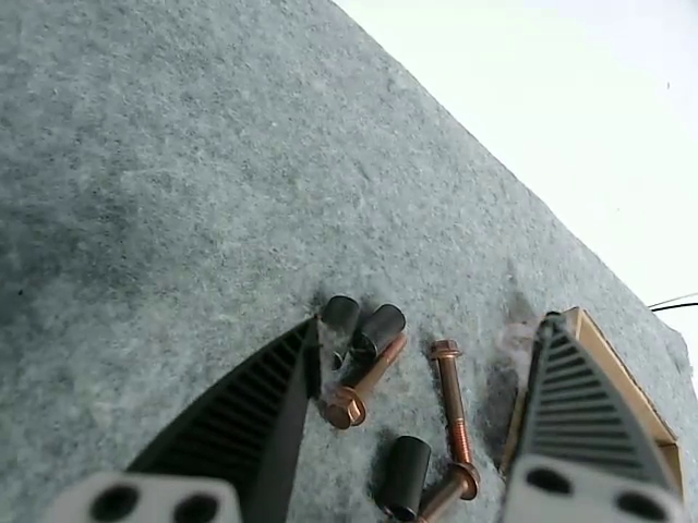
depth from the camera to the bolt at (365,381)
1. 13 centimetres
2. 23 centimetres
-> 2. 23 centimetres
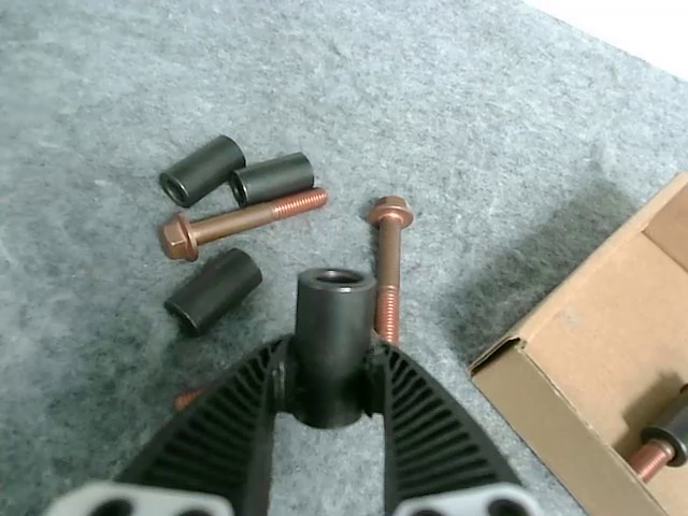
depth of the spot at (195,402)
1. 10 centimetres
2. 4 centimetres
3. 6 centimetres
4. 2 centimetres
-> 1. 10 centimetres
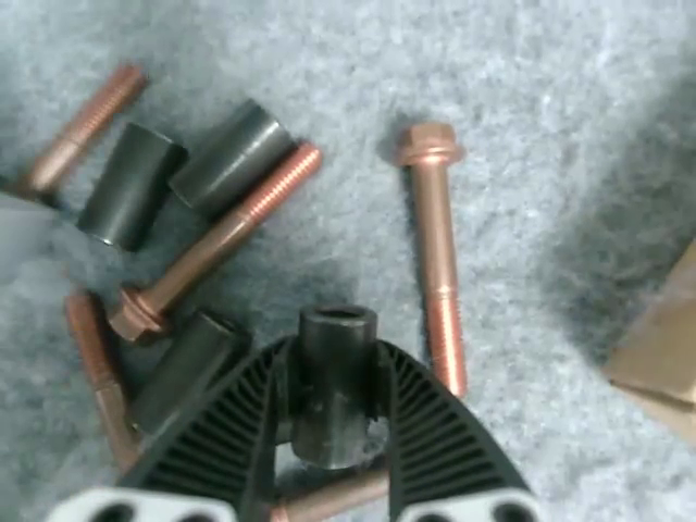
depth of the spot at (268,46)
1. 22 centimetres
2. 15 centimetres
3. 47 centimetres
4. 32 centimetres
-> 2. 15 centimetres
